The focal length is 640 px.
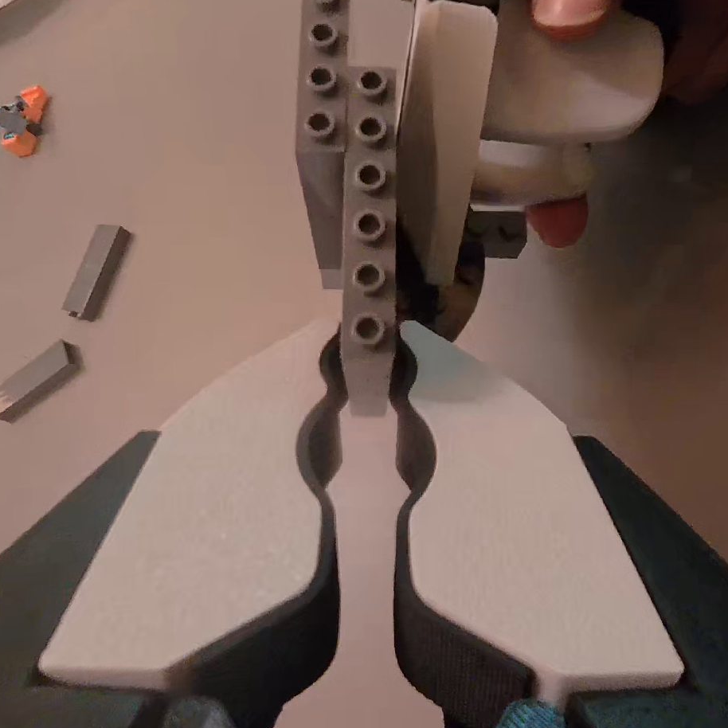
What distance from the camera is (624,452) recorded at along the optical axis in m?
0.204

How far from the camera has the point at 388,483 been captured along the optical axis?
23.2 cm

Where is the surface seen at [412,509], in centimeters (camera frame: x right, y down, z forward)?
(0.6, 1.9, 8.2)

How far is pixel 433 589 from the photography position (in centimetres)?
7.1

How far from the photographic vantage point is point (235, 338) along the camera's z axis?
28.3 centimetres

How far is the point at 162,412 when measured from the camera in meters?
0.285

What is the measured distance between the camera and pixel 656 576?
0.073 m

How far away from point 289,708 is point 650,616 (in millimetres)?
185

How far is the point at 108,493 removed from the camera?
0.083 metres

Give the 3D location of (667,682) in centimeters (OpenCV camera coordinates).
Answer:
(3.0, 3.2, 6.2)

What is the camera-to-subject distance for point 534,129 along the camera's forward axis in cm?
13.9

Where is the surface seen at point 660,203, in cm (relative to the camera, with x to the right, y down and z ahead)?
(10.6, -5.6, 22.6)

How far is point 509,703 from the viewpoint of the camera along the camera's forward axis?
65 mm
